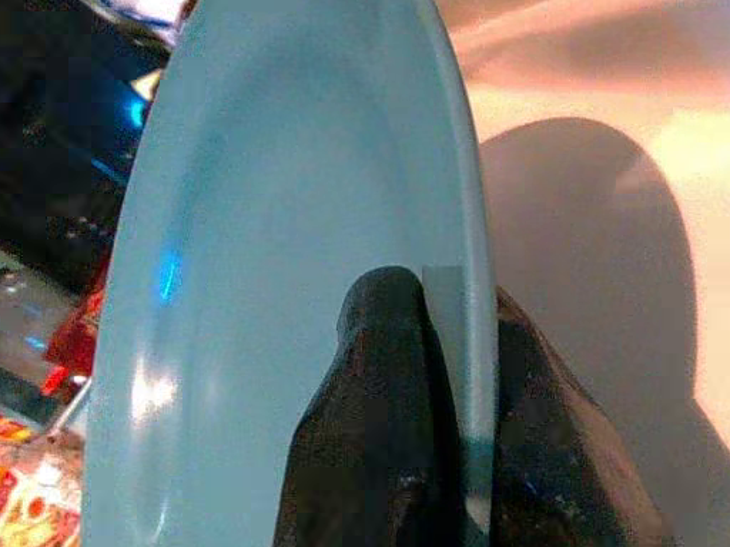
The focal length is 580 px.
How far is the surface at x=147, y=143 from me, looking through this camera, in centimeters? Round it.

About 21 centimeters

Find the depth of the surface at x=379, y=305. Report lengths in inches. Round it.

About 3 inches

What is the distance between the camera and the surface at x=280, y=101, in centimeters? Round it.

About 16 centimeters

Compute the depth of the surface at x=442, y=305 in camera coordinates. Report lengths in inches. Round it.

About 3 inches

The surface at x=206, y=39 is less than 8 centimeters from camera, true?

Nope

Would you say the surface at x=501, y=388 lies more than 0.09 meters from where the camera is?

Nope

